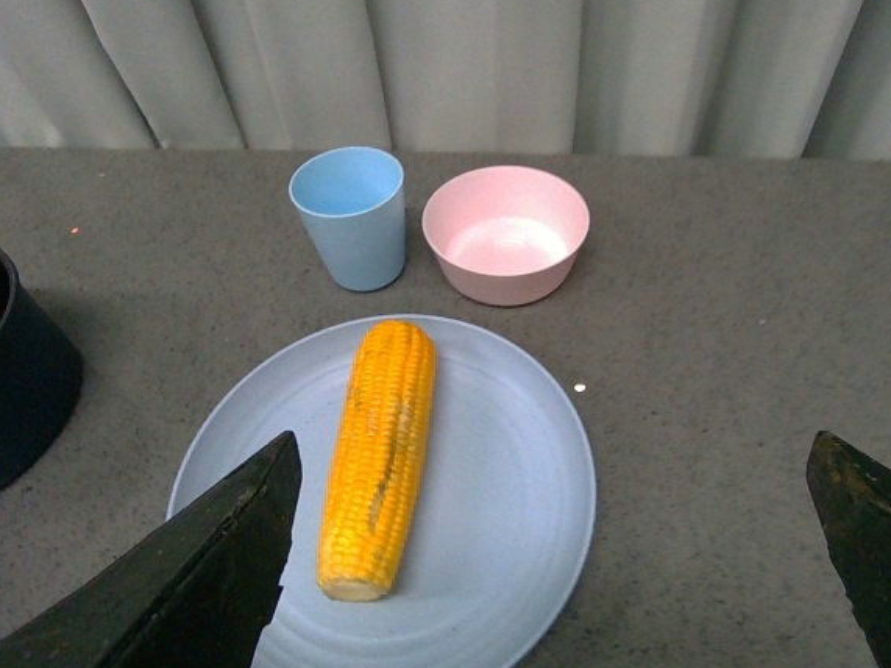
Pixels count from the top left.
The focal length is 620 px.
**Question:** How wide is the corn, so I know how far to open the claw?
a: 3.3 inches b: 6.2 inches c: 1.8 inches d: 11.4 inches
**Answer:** c: 1.8 inches

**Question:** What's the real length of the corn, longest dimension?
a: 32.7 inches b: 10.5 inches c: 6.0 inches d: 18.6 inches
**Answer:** c: 6.0 inches

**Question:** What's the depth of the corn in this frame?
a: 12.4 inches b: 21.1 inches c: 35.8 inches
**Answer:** a: 12.4 inches

